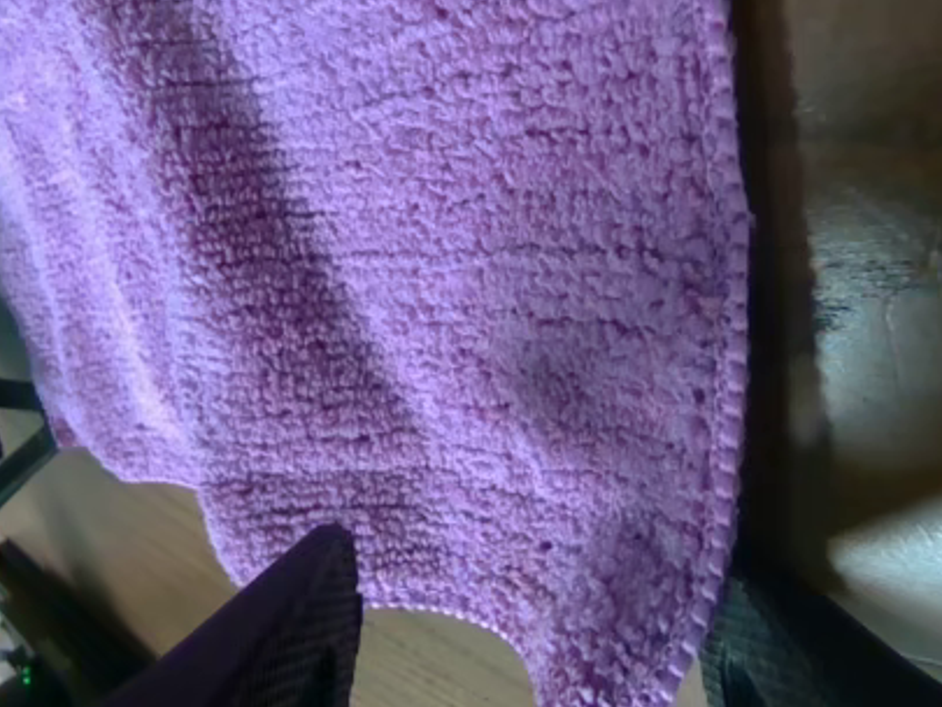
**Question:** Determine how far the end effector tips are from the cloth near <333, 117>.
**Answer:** 6.9 centimetres

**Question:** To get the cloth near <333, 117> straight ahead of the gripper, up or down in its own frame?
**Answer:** up

